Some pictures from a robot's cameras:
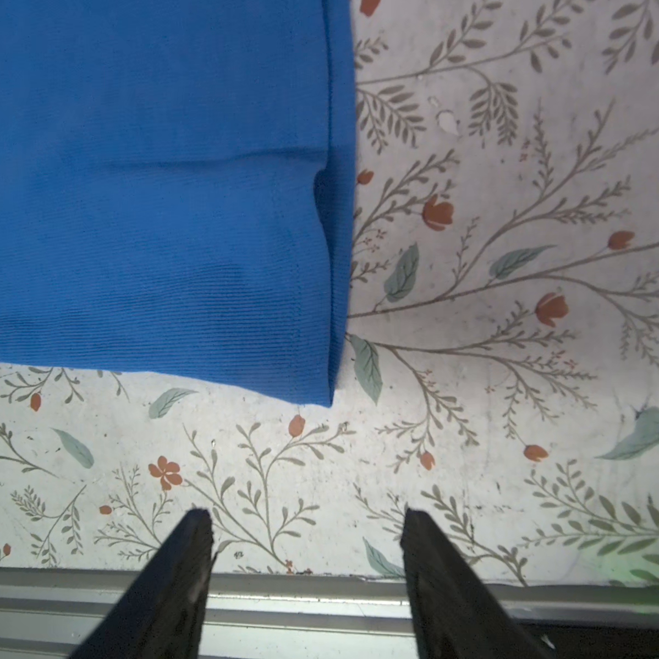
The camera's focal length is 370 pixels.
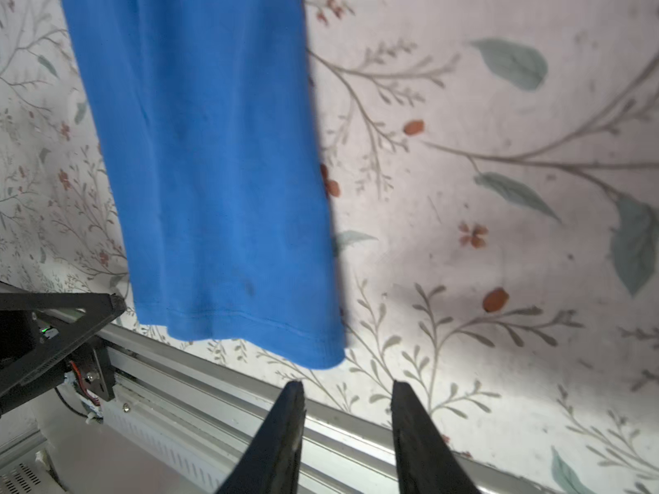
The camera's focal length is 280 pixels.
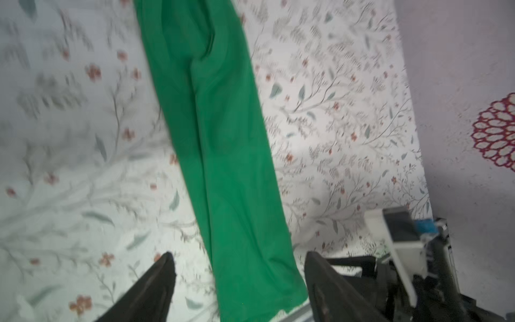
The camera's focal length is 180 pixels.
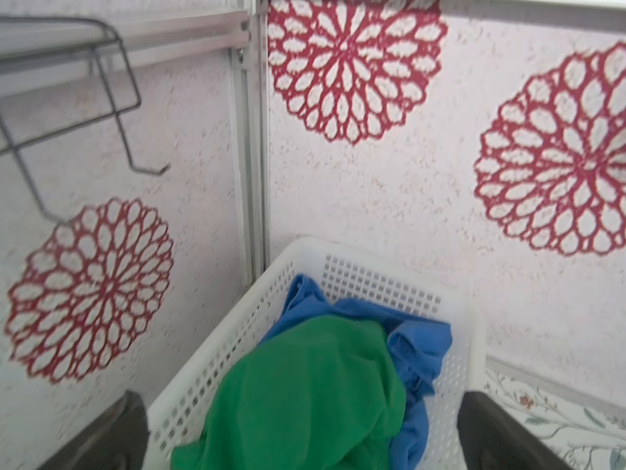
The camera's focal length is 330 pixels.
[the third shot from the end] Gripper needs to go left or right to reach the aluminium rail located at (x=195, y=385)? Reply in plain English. I'd say left.
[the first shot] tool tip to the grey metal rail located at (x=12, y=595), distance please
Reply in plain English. Looks like 10.6 in.
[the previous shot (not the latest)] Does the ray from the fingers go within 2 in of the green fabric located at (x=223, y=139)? Yes.
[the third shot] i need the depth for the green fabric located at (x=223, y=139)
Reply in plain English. Depth: 10.8 in.
